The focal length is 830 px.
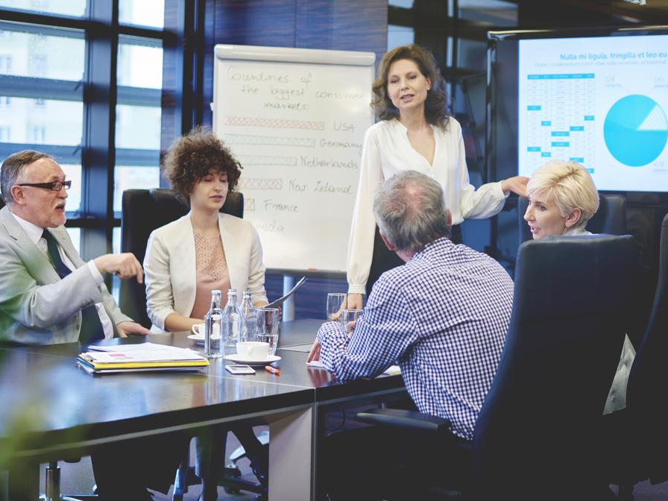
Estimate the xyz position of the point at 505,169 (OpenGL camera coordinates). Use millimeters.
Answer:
(855, 403, -4107)

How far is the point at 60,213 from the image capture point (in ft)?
8.68

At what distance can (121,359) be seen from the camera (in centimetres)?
195

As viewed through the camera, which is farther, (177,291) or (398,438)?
(177,291)

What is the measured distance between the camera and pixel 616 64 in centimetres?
387

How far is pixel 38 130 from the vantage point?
4923mm

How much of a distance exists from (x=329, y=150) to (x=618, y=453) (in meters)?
2.40

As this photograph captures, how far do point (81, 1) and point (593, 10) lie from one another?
2981mm

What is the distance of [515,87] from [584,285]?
8.69 feet

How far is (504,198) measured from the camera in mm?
3504

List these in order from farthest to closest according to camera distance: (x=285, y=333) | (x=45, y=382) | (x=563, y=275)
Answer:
(x=285, y=333)
(x=563, y=275)
(x=45, y=382)

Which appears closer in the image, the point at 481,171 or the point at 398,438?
the point at 398,438

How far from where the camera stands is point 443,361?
1.80m

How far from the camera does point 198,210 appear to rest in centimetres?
310

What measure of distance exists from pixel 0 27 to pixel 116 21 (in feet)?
2.22

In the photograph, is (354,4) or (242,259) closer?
(242,259)

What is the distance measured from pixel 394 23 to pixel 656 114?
1.49 m

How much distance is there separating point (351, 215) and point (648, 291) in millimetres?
1503

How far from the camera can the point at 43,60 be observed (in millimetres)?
4919

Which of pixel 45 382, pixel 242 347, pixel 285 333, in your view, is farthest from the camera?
pixel 285 333

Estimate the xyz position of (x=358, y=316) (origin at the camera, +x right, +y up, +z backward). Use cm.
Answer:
(7, -18, -230)

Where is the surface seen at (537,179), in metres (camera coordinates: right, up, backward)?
(0.65, 0.23, -2.65)

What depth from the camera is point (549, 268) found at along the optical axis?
1.52 m
